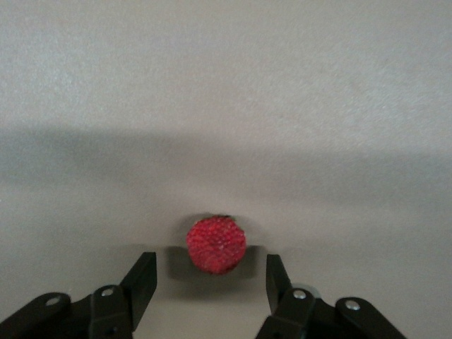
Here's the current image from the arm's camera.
**Question:** At what distance from the camera does the strawberry at [215, 239] appear? [inches]
**Answer:** 5.8 in.

**Question:** Judging by the image, how wide do you think the strawberry at [215, 239] is? [inches]
**Answer:** 1.3 in.

